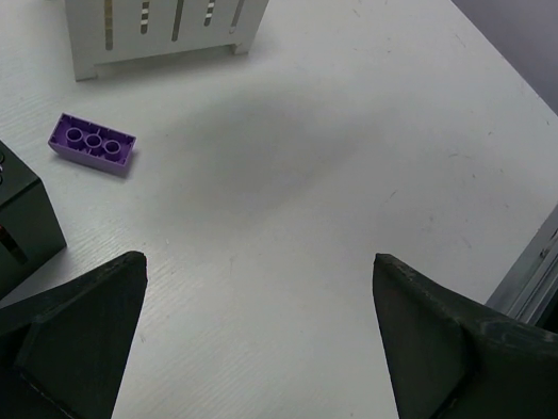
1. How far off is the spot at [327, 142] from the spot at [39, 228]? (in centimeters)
Around 30 centimeters.
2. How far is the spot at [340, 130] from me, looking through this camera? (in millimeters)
Around 480 millimeters.
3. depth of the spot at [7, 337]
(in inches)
Around 3 inches.
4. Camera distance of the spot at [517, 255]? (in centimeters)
Around 50 centimeters.
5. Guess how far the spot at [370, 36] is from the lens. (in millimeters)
Around 557 millimeters.
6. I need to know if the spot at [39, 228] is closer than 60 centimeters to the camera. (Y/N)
Y.
